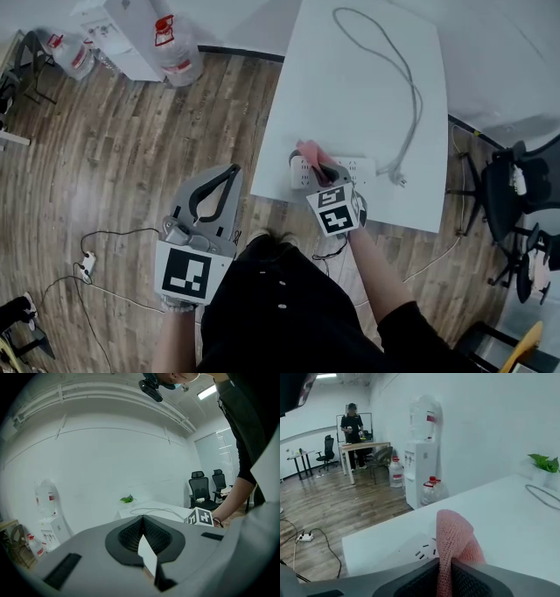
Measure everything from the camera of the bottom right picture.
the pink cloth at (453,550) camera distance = 0.095 meters.
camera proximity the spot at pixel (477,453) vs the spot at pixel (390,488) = The spot at pixel (477,453).
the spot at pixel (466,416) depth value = 0.888 meters.
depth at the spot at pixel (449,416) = 1.056 meters.
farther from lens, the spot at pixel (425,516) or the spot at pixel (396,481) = The spot at pixel (396,481).
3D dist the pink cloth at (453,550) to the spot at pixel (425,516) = 0.140 meters.
